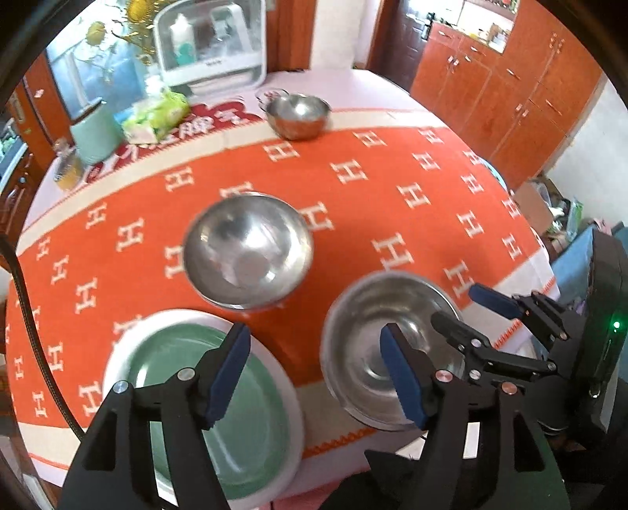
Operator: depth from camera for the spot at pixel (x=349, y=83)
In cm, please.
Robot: Around 54.0 centimetres.
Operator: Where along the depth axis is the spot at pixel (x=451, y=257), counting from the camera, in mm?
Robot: I'd say 303 millimetres.
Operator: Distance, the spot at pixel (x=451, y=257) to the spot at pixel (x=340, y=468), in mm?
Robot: Around 303 millimetres.
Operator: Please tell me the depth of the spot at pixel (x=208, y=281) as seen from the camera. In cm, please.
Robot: I'd estimate 21.2 centimetres.
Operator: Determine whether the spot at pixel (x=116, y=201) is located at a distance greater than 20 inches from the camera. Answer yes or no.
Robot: no
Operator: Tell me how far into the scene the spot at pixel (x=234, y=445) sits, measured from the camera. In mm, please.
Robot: 166 millimetres.
